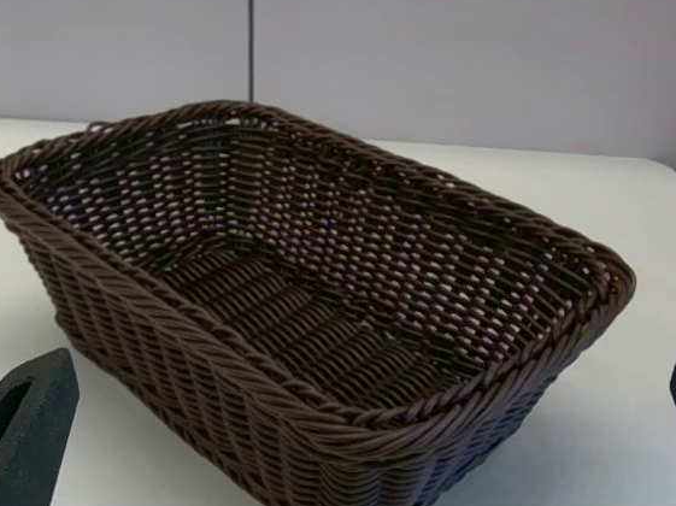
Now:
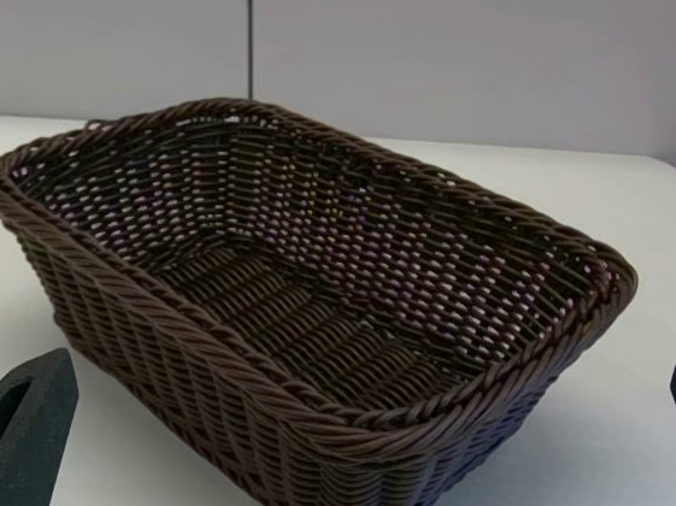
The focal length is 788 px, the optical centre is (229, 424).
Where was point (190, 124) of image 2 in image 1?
[192, 127]
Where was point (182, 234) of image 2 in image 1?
[183, 235]
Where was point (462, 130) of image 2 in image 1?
[461, 133]
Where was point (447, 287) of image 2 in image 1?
[447, 288]
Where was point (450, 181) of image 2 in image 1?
[449, 183]
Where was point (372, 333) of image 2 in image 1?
[373, 333]
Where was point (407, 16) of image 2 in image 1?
[407, 19]
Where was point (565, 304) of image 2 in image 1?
[564, 304]
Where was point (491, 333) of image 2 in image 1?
[490, 333]
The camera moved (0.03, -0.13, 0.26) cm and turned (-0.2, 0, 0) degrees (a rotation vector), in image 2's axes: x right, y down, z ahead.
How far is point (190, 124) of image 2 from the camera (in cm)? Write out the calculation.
Match in image 1: (192, 127)
Lens distortion: small
Corrected for the turn = (192, 127) rotated by (0.2, 0, 0) degrees = (192, 124)
Parallax in x = 192 - 190 = 2 px, too small to triangulate
Depth by eye: about 54.3 cm
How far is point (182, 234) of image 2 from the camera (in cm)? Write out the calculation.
Match in image 1: (183, 235)
Lens distortion: small
Corrected for the turn = (183, 235) rotated by (0.2, 0, 0) degrees = (183, 232)
Parallax in y = 232 - 234 = -2 px, too small to triangulate
Depth by eye: about 56.1 cm
